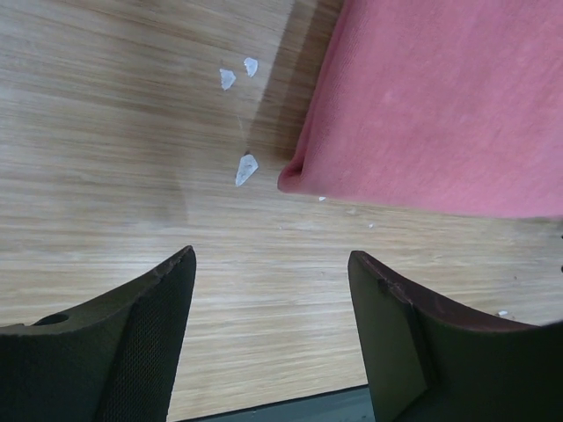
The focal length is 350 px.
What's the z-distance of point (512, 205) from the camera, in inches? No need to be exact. about 8 in
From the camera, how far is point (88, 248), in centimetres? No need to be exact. about 15 cm
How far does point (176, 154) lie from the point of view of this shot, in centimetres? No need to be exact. about 14 cm
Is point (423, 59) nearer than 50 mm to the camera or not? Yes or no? no
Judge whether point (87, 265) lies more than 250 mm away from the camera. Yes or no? no
